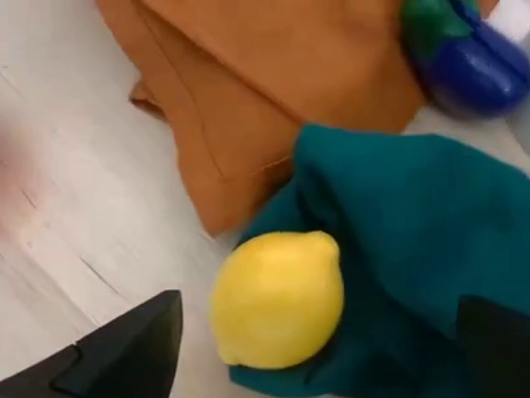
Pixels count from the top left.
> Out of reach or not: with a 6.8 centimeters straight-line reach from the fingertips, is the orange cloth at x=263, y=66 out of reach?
yes
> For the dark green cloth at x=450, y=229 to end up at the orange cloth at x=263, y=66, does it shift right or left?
left
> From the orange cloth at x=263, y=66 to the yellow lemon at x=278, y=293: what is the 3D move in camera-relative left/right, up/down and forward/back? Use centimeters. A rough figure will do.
1 to the right / 8 down / 3 back
